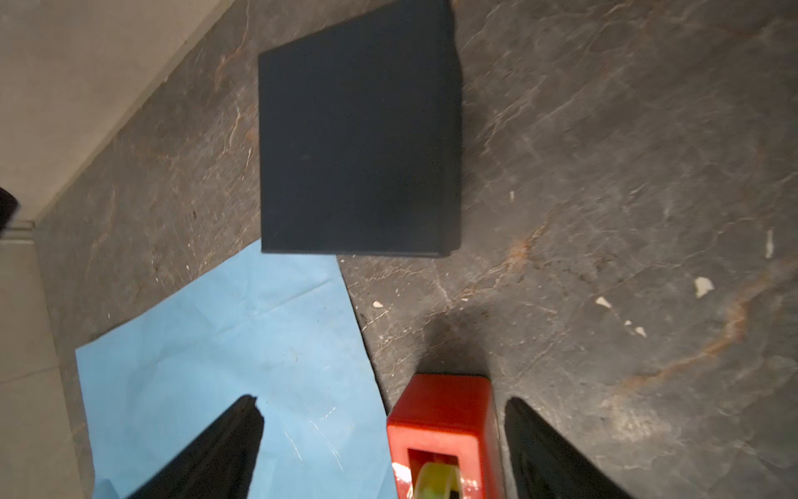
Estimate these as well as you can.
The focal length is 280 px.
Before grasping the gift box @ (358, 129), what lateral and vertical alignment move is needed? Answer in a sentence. For the TCP to aim directly at the gift box @ (358, 129), the required in-plane correction is 0.017 meters to the left and 0.073 meters up.
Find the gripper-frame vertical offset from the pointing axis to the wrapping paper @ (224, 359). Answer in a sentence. For the arm to point straight at the wrapping paper @ (224, 359), its up/down shift in the tool frame is 0.170 meters down.
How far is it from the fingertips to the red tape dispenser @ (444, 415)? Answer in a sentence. The gap from the gripper tips to the red tape dispenser @ (444, 415) is around 0.094 meters.
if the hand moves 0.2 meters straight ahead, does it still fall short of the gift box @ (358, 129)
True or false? false
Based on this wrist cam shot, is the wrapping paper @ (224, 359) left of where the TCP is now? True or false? true
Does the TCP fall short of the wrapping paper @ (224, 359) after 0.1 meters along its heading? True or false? true
